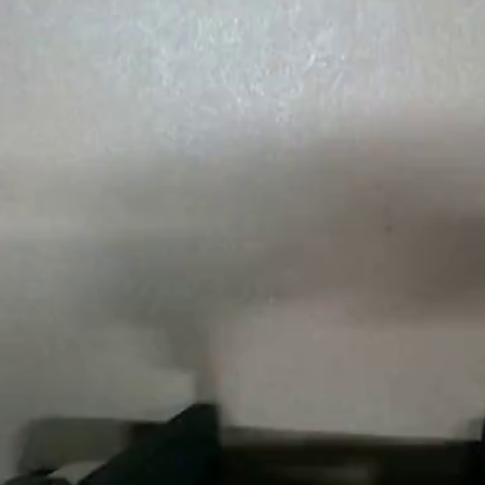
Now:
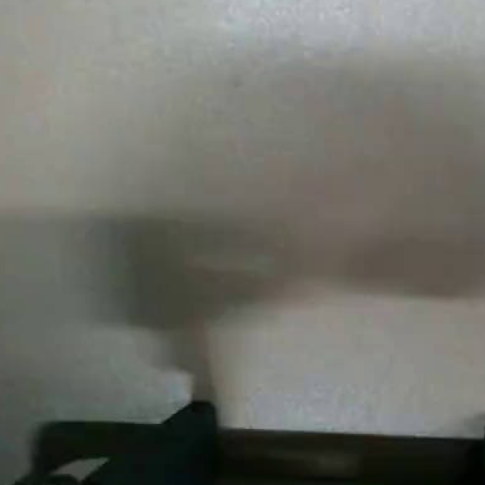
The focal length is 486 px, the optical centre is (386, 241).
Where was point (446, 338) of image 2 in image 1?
out of view
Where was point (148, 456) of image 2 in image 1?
on the gripper
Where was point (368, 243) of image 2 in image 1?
out of view
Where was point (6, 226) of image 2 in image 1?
out of view
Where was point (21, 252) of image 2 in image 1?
out of view
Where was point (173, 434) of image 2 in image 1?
on the gripper
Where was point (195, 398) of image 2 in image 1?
on the gripper
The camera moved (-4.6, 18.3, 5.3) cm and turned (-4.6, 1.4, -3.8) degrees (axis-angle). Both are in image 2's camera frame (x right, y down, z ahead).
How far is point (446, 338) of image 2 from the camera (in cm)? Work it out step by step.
Match in image 1: out of view, so can't triangulate
Depth ≈ 12.3 cm
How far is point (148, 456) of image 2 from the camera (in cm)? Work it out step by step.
Match in image 1: it moves with the camera, so can't triangulate
Depth ≈ 10.6 cm
